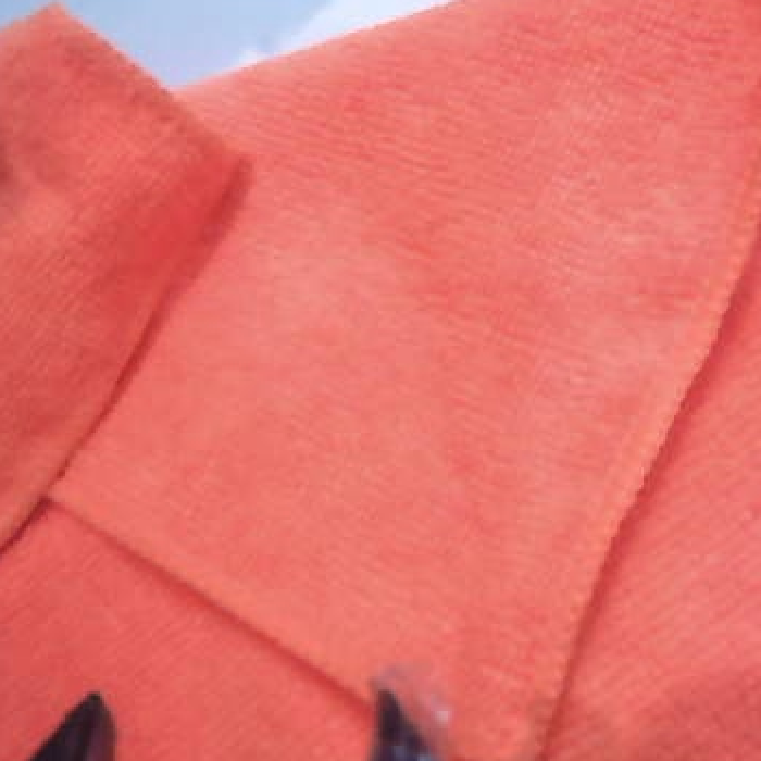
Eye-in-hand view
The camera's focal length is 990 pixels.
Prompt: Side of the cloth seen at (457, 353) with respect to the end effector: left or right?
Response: The lateral correction needed for the cloth seen at (457, 353) is to the right.

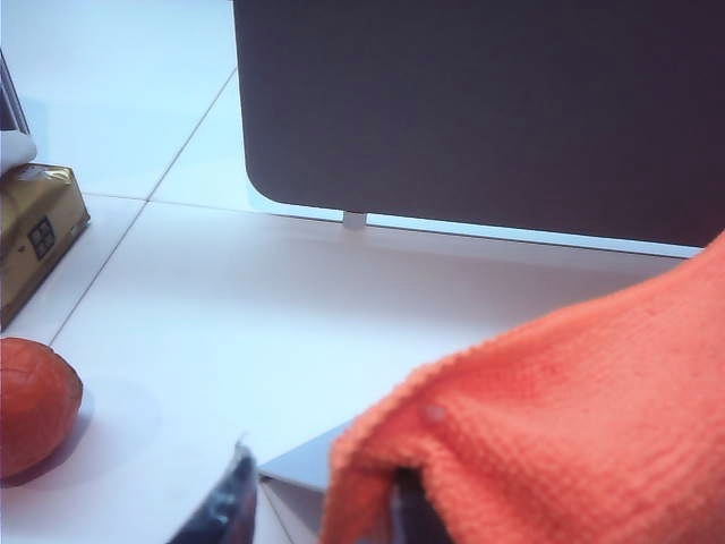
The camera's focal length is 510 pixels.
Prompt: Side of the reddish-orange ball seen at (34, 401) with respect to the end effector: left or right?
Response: The lateral correction needed for the reddish-orange ball seen at (34, 401) is to the left.

